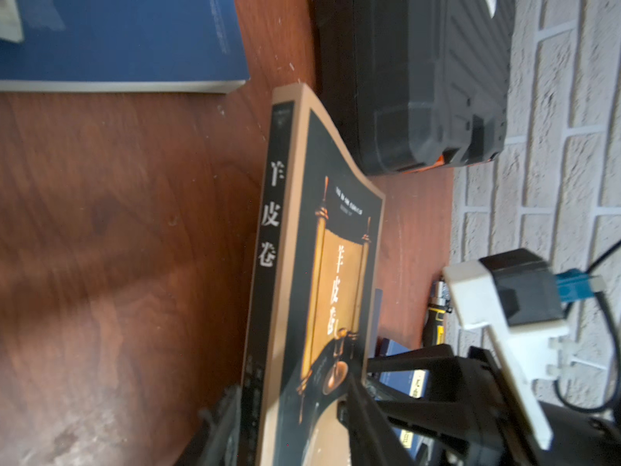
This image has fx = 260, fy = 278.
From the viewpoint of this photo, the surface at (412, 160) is 16.5 cm away.
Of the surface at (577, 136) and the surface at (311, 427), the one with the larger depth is the surface at (577, 136).
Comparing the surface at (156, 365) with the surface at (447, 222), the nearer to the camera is the surface at (156, 365).
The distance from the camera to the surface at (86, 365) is 10.0 cm.
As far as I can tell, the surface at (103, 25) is 8.9 cm from the camera.
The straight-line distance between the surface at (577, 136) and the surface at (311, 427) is 60.7 cm.
